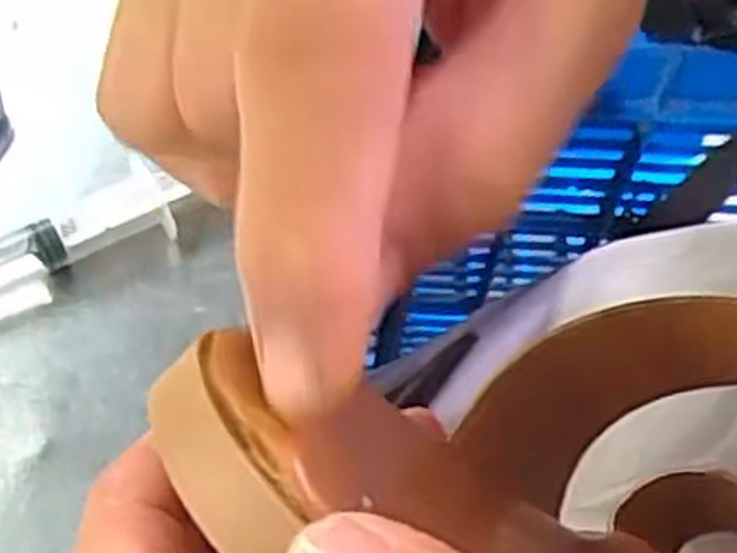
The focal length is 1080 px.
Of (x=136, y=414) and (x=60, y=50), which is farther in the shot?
(x=60, y=50)

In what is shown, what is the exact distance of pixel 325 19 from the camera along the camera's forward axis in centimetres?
12.6

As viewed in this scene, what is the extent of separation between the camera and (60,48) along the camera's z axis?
0.403 meters

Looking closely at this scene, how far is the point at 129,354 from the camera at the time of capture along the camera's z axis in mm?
330

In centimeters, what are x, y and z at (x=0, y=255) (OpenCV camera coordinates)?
(-11.3, -0.7, 32.8)

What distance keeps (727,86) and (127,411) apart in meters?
0.399

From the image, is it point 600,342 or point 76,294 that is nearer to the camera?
point 600,342

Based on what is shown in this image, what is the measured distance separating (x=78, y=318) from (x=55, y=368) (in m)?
0.020

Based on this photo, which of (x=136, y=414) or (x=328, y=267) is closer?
(x=328, y=267)

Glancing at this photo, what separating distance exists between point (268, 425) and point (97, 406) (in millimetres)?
188

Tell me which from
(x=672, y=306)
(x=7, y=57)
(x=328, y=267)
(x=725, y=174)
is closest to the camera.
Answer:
(x=328, y=267)

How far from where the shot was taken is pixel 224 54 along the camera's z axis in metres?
0.147

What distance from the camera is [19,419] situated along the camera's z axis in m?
0.314

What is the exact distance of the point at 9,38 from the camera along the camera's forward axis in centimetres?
39.9

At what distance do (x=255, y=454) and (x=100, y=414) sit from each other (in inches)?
7.36

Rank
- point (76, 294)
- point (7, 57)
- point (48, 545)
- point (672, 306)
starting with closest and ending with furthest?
point (672, 306) < point (48, 545) < point (76, 294) < point (7, 57)

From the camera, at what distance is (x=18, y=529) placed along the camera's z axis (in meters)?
0.299

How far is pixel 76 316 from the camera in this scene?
1.109ft

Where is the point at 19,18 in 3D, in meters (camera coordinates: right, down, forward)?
(-0.131, -0.097, 0.404)

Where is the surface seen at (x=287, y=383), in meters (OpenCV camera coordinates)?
(-0.011, 0.014, 0.140)

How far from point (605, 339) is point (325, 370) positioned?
10.7cm

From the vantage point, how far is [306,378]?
0.138m

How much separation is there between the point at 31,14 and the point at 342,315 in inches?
12.44
